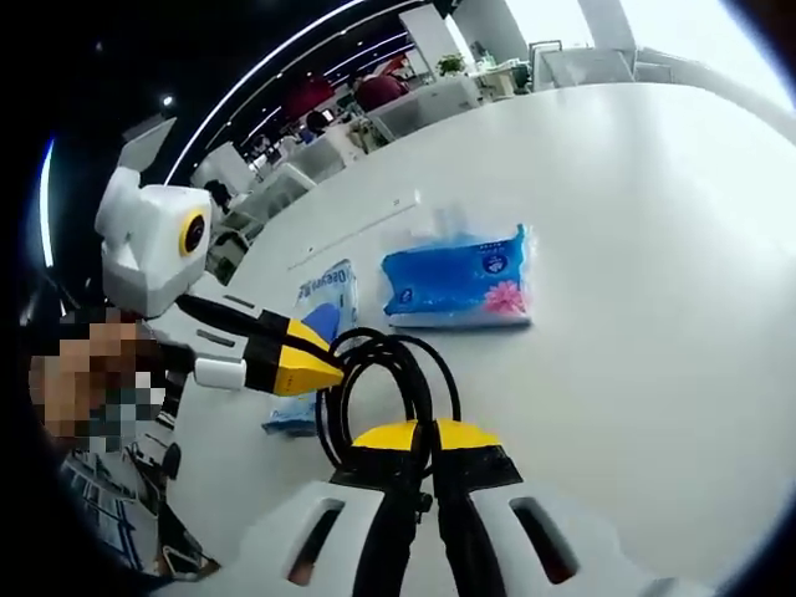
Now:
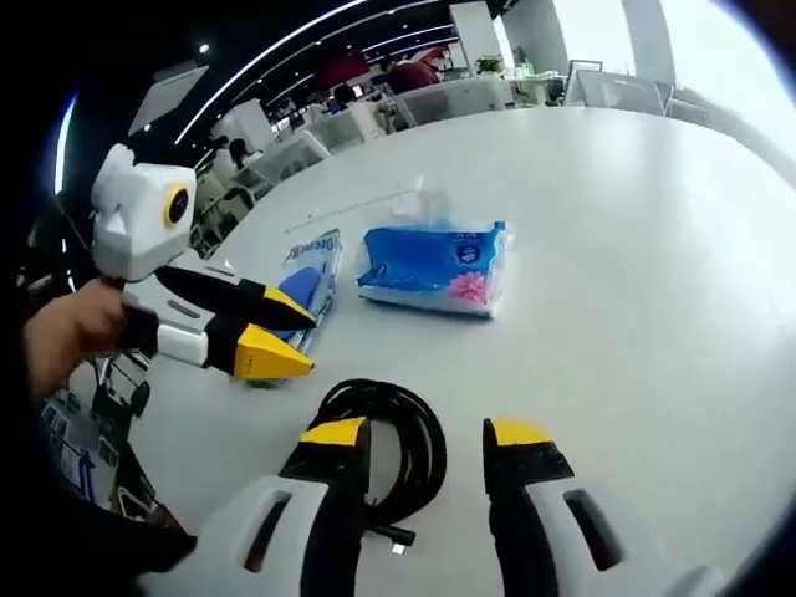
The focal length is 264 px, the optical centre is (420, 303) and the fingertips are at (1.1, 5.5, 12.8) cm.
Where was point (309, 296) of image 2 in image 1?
[333, 333]
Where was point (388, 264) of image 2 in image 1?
[413, 288]
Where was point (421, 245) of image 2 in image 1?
[445, 263]
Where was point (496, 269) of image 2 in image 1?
[526, 275]
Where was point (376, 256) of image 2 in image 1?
[397, 282]
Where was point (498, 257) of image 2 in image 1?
[527, 262]
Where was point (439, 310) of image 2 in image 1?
[477, 327]
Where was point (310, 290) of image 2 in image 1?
[333, 327]
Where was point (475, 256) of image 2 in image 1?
[502, 265]
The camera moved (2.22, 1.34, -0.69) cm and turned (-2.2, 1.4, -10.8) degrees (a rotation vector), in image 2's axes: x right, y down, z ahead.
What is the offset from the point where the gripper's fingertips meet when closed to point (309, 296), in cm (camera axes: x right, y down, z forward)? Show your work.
Same point in image 1: (333, 333)
Lens distortion: too large to triangulate
Depth ≈ 30.3 cm
Right of the camera ≈ -13.6 cm
Down from the camera ≈ -0.8 cm
Offset = (right, down, depth) - fingertips = (-13.6, -0.8, 30.3) - (1.1, 5.5, 12.8) = (-14.7, -6.3, 17.5) cm
Would the fingertips close on that exact spot? no
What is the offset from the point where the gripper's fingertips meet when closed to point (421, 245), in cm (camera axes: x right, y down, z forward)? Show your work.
Same point in image 1: (445, 263)
Lens distortion: small
Corrected for the turn = (445, 263) rotated by (2.2, -1.4, 10.8) degrees = (447, 258)
Parallax in x = 447 - 421 = 26 px
Pixels from centre = 447 - 420 = 27 px
Depth = (focal length × move right - pixels from centre × move ahead) / parallax = (264 × 2.22 - 27 × (-0.69)) / 26 = (586.08 - (-18.63)) / 26 = 604.71 / 26 = 23.3 cm
Right of the camera = (x - centre x) × depth / focal length = (421 - 420) × 23.3 / 264 = 0.1 cm
Down from the camera = (y - centre y) × depth / focal length = (245 - 303) × 23.3 / 264 = -5.1 cm
Offset = (right, down, depth) - fingertips = (0.1, -5.1, 23.3) - (1.1, 5.5, 12.8) = (-1.0, -10.6, 10.5) cm
Would the fingertips close on that exact spot? no
